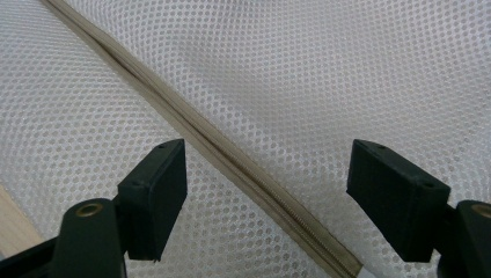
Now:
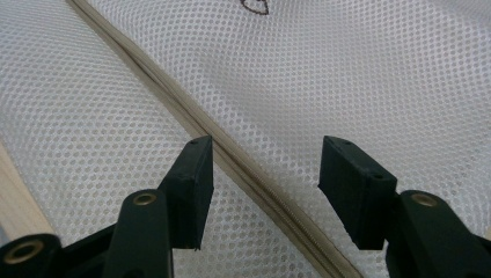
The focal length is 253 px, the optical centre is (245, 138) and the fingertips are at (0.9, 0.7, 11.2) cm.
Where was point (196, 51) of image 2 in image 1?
[174, 39]
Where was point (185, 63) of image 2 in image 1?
[164, 52]
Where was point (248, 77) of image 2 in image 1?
[231, 62]
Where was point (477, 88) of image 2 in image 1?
[474, 56]
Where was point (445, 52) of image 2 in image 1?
[439, 20]
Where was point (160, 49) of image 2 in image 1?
[136, 40]
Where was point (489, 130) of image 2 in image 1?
[488, 100]
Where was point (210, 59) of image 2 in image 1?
[189, 47]
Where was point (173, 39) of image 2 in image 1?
[149, 29]
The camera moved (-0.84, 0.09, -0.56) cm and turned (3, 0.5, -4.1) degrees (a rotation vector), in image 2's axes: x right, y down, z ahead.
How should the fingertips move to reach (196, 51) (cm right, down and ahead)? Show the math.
In image 1: (174, 39)
Lens distortion: small
Corrected for the turn = (174, 39) rotated by (-3, -0.5, 4.1) degrees = (180, 49)
Disparity in x = 180 - 196 = -16 px
Pixels from centre = 180 - 245 = -65 px
Depth = (focal length * move right - pixels from centre * move ahead) / disparity = (253 * (-0.84) - (-65) * (-0.56)) / (-16) = (-212.52 - 36.4) / (-16) = -248.92 / (-16) = 15.6 cm
Right of the camera = (x - centre x) * depth / focal length = (196 - 245) * 15.6 / 253 = -3.0 cm
Down from the camera = (y - centre y) * depth / focal length = (51 - 138) * 15.6 / 253 = -5.4 cm
From the fingertips = (right, down, depth) - fingertips = (-3.0, -5.4, 15.6) - (0.9, 0.7, 11.2) = (-3.9, -6.1, 4.4) cm
Between the fingers? no
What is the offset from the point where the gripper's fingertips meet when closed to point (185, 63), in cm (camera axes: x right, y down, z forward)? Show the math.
In image 1: (164, 52)
Lens distortion: small
Corrected for the turn = (164, 52) rotated by (-3, -0.5, 4.1) degrees = (169, 61)
Disparity in x = 169 - 185 = -16 px
Pixels from centre = 169 - 245 = -76 px
Depth = (focal length * move right - pixels from centre * move ahead) / disparity = (253 * (-0.84) - (-76) * (-0.56)) / (-16) = (-212.52 - 42.56) / (-16) = -255.08 / (-16) = 15.9 cm
Right of the camera = (x - centre x) * depth / focal length = (185 - 245) * 15.9 / 253 = -3.8 cm
Down from the camera = (y - centre y) * depth / focal length = (63 - 138) * 15.9 / 253 = -4.7 cm
From the fingertips = (right, down, depth) - fingertips = (-3.8, -4.7, 15.9) - (0.9, 0.7, 11.2) = (-4.7, -5.4, 4.7) cm
Between the fingers? no
